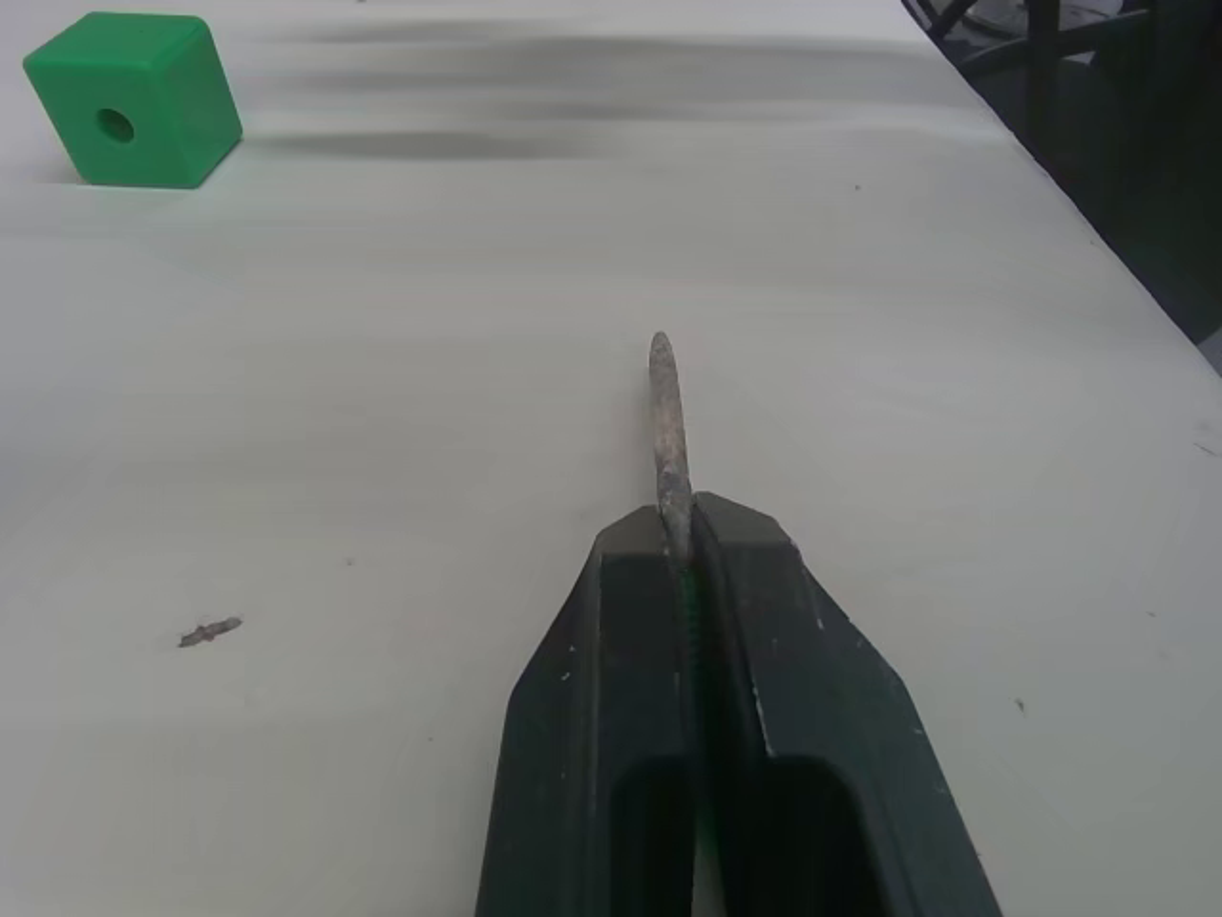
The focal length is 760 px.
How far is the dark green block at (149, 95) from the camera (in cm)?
17.0
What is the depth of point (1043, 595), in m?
0.102
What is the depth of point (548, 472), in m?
0.115
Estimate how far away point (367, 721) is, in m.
0.088
